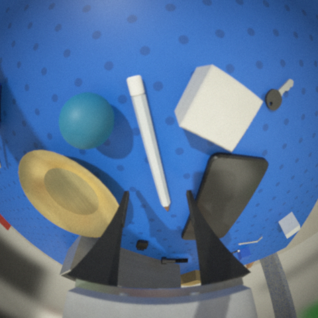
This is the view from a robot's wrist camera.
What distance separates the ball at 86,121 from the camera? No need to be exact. 3 inches
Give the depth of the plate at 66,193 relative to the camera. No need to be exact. 6 inches
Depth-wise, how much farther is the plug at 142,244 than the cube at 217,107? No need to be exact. 5 inches
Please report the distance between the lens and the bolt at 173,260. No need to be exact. 9 inches
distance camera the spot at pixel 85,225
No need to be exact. 7 inches
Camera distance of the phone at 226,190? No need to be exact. 6 inches
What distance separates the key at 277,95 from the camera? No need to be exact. 4 inches
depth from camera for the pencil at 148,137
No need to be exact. 4 inches
